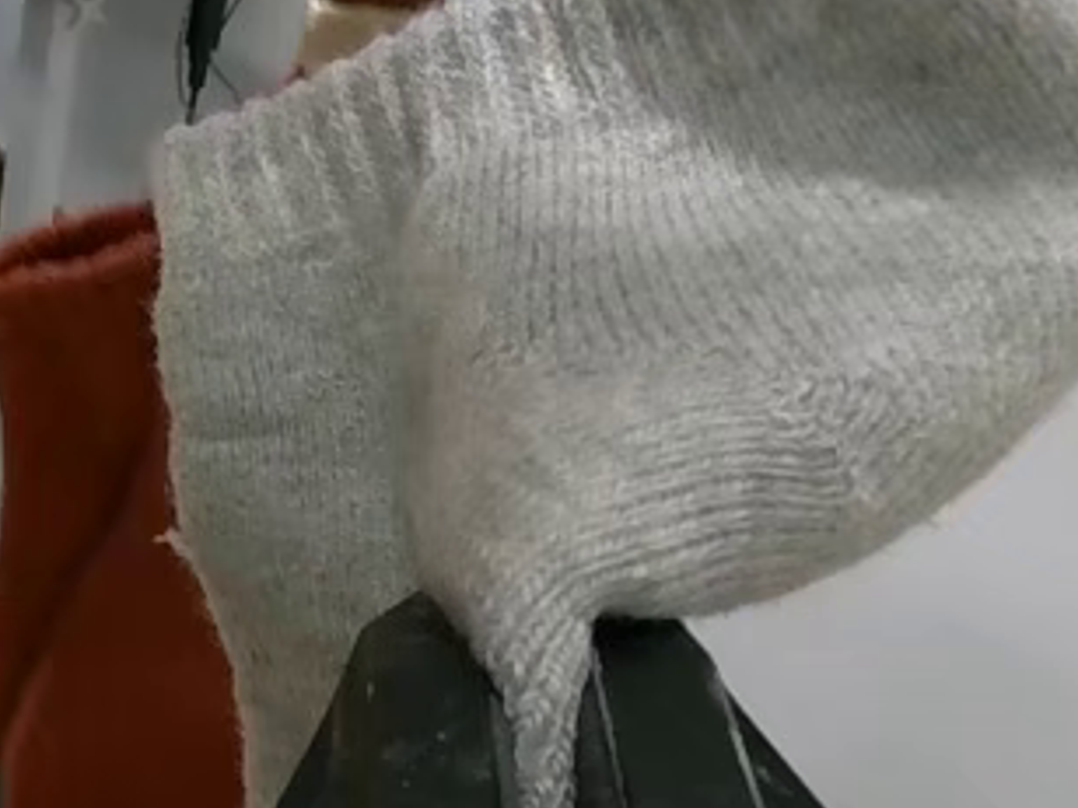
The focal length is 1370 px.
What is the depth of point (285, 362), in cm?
10.4
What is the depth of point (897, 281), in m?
0.082
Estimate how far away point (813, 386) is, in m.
0.080
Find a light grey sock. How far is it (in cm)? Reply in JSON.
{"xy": [670, 337], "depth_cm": 8.3}
